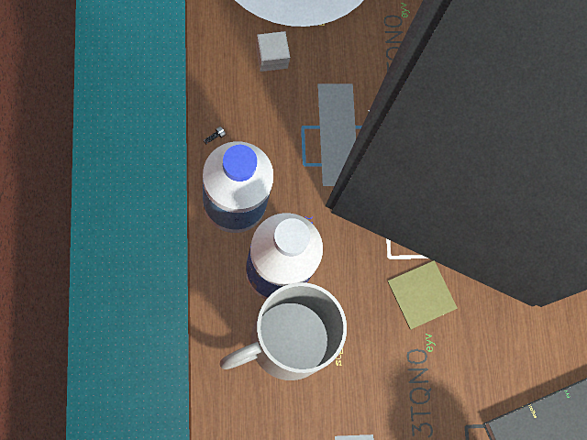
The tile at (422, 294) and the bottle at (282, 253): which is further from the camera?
Farther: the tile
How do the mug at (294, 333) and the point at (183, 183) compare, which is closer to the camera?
The closer one is the mug at (294, 333).
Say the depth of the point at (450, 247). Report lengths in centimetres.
Close to 82.9 cm.
